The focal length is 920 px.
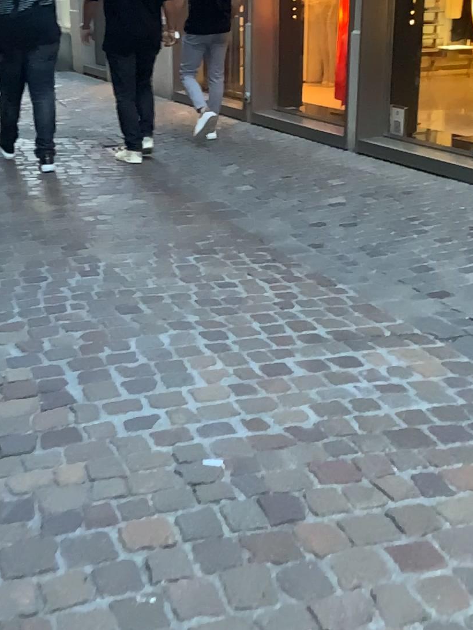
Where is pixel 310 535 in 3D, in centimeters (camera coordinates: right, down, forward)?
(16, 49, 209)

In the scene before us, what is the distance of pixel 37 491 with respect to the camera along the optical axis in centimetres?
227

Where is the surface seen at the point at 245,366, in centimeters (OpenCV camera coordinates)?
(3, 17, 301)

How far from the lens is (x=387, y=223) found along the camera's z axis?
4883 mm

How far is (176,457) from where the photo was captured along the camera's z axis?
2423 millimetres

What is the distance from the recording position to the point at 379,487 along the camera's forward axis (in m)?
2.29

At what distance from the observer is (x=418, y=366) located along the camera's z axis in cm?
307

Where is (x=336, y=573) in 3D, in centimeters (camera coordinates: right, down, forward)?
(21, 54, 196)

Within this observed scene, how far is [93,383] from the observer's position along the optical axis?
9.44 ft

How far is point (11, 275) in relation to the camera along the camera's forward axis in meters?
3.98

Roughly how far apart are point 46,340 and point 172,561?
1416 mm

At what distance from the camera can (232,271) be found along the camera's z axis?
406cm

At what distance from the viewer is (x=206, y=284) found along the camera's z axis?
3865 millimetres
